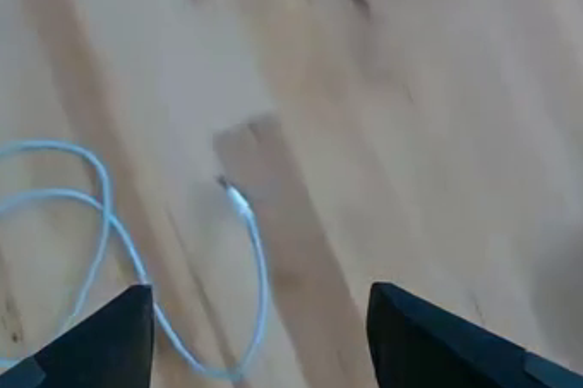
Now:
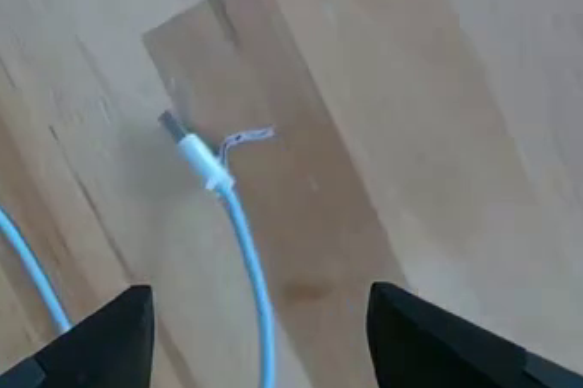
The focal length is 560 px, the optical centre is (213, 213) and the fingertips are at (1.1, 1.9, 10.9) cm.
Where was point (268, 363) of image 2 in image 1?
[262, 315]
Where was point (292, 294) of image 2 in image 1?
[280, 276]
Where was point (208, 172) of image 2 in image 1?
[240, 207]
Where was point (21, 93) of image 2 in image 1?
[141, 159]
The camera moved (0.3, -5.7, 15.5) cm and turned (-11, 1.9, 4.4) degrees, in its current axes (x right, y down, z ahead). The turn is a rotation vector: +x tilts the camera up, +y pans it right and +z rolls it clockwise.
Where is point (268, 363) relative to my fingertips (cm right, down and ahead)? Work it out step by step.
In image 1: (262, 315)
Lens distortion: small
With the camera's turn undone = (262, 315) rotated by (11, -1.9, -4.4) degrees = (246, 203)
Disparity in y = 203 - 363 = -160 px
Pixels from centre = 203 - 213 = -10 px
Depth = (focal length * move down - pixels from centre * move ahead) / disparity = (560 * (-5.7) - (-10) * 15.5) / (-160) = (-3192 - (-155)) / (-160) = -3037 / (-160) = 19.0 cm
Right of the camera = (x - centre x) * depth / focal length = (268 - 213) * 19.0 / 560 = 1.9 cm
Down from the camera = (y - centre y) * depth / focal length = (363 - 213) * 19.0 / 560 = 5.1 cm
From the fingertips = (right, down, depth) - fingertips = (1.9, 5.1, 19.0) - (1.1, 1.9, 10.9) = (0.8, 3.2, 8.1) cm
If I closed now, would that point be between the fingertips? no
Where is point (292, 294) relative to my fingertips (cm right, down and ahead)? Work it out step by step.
In image 1: (280, 276)
Lens distortion: small
With the camera's turn undone = (280, 276) rotated by (11, -1.9, -4.4) degrees = (262, 164)
Disparity in y = 164 - 294 = -130 px
Pixels from centre = 164 - 213 = -49 px
Depth = (focal length * move down - pixels from centre * move ahead) / disparity = (560 * (-5.7) - (-49) * 15.5) / (-130) = (-3192 - (-759.5)) / (-130) = -2432.5 / (-130) = 18.7 cm
Right of the camera = (x - centre x) * depth / focal length = (292 - 213) * 18.7 / 560 = 2.6 cm
Down from the camera = (y - centre y) * depth / focal length = (294 - 213) * 18.7 / 560 = 2.7 cm
From the fingertips = (right, down, depth) - fingertips = (2.6, 2.7, 18.7) - (1.1, 1.9, 10.9) = (1.5, 0.8, 7.8) cm
If I closed now, would that point be between the fingertips? no
